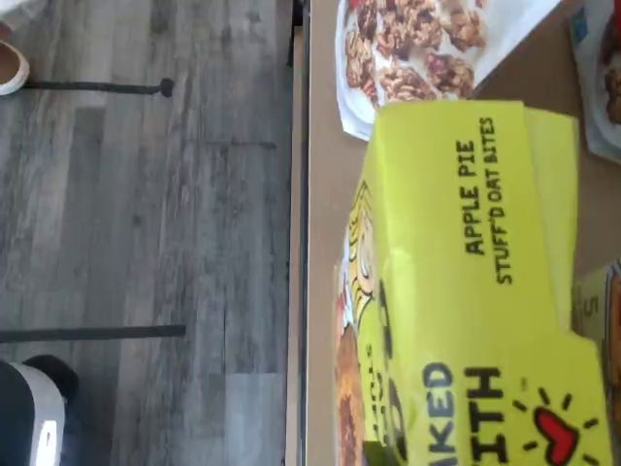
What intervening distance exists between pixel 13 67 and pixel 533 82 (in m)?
1.037

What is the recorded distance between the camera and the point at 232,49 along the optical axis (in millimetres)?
1157

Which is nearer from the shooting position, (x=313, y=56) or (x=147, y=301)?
(x=313, y=56)

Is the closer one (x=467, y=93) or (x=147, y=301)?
(x=467, y=93)

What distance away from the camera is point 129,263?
101.0cm

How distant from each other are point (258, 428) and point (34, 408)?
1.302ft

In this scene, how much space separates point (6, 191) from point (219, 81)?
1.420ft

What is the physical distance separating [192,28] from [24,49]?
1.052 feet

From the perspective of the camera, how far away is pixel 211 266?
1.017 m

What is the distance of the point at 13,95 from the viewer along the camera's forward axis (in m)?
1.096

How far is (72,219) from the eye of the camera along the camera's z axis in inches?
40.46

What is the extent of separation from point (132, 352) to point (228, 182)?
34.0cm

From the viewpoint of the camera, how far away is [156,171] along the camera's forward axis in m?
1.066

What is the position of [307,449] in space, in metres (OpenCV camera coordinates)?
(-0.005, 0.090, 0.257)

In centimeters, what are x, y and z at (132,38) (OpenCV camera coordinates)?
(-36.4, -40.1, 115.1)

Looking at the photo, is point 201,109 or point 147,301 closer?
point 147,301

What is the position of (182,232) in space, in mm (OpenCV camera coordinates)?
(-240, -20, 1033)

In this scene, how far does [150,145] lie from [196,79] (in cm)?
16.2

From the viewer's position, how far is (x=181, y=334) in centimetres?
97.8

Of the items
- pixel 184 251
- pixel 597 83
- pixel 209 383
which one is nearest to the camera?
pixel 597 83

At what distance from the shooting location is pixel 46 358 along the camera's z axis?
2.752 feet

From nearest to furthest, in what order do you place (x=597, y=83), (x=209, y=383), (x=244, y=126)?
1. (x=597, y=83)
2. (x=209, y=383)
3. (x=244, y=126)

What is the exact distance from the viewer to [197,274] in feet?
3.320
